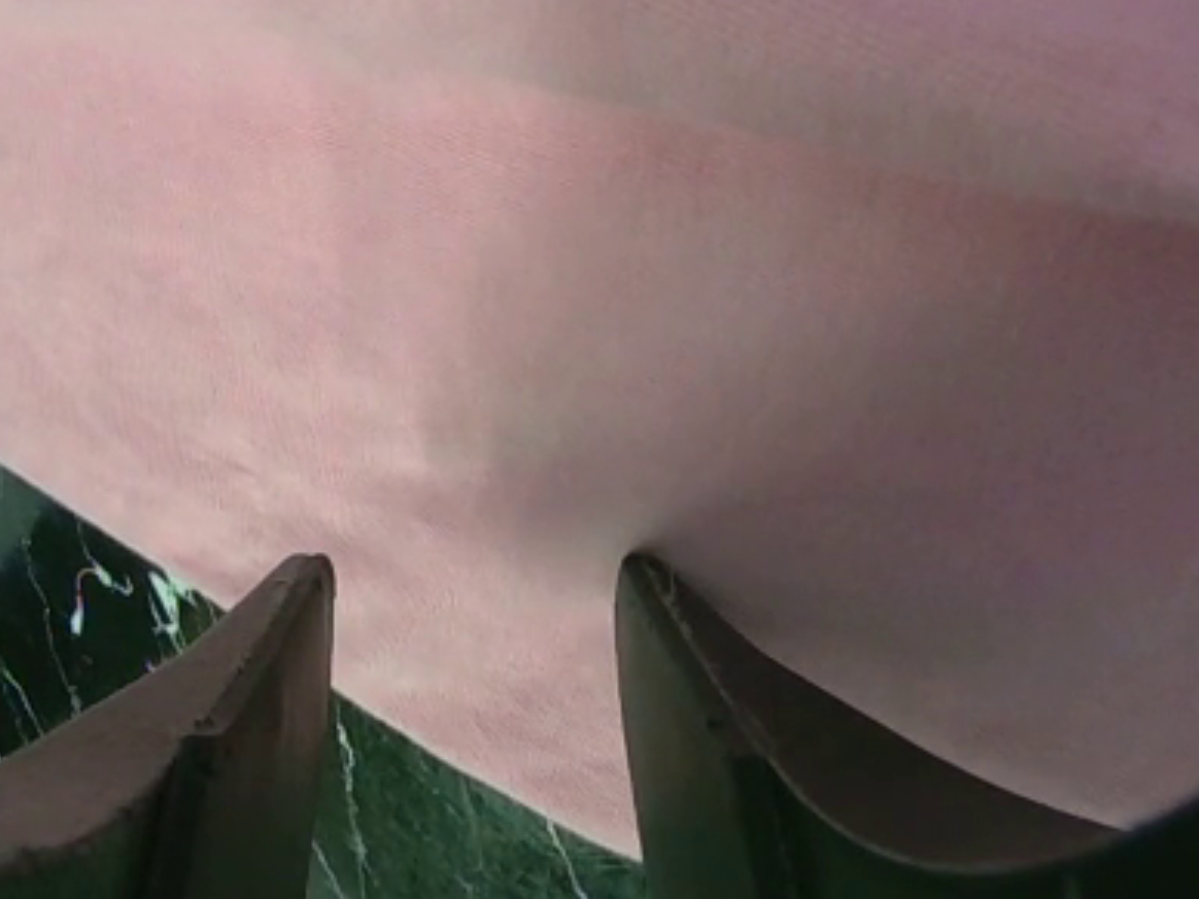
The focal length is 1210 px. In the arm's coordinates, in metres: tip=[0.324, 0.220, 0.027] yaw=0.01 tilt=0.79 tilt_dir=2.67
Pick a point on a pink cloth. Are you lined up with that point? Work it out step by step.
Pink cloth: at (567, 69)
Going straight down, the gripper lands at: (549, 527)
Offset right in the image ≈ 0.009 m
Offset up in the image ≈ 0.063 m
Image right, in the arm's axes = (cos(yaw), sin(yaw)) = (cos(0.01), sin(0.01)) = (1.000, 0.010)
Image up, in the arm's axes = (-sin(yaw), cos(yaw)) = (-0.010, 1.000)
Move = offset right · image right + offset up · image up = 0.009 · (1.000, 0.010) + 0.063 · (-0.010, 1.000) = (0.008, 0.063) m
New position = tip + move = (0.324, 0.220) + (0.008, 0.063) = (0.332, 0.283) m
Distance to move = √(0.008² + 0.063²) = 0.064 m
Lined up (within 0.02 m)? 0.064 ≥ 0.02, so no
